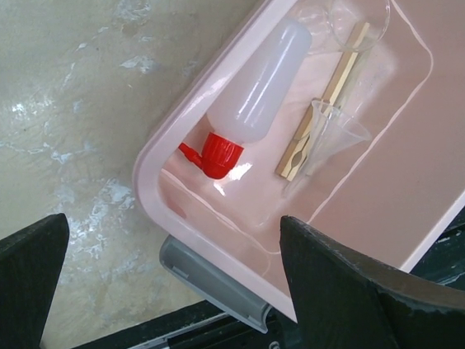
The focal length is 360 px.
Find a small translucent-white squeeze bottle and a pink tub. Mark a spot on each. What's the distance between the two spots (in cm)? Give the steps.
Small translucent-white squeeze bottle: at (242, 111), depth ≈ 30.3 cm
Pink tub: at (443, 100), depth ≈ 32.5 cm
Difference across the image ≈ 19.0 cm
Depth difference = 32.5 − 30.3 = 2.2 cm
Total distance = √(difference across the image² + depth difference²) = √(19.0² + 2.2²) = 19.1 cm
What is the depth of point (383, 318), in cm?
7.0
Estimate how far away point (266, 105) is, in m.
0.307
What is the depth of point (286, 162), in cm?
37.3
